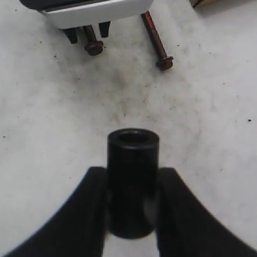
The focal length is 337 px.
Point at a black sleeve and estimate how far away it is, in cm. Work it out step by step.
Pixel: (132, 179)
Edges: (132, 128), (132, 239)
Apparent size = 239 − 128 = 111 px
Actual size ≈ 3.6 cm
Distance = focal length × actual size / apparent size = 337 × 3.6 / 111 = 10.9 cm
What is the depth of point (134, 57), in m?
0.37
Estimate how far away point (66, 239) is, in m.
0.07
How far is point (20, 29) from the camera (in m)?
0.35
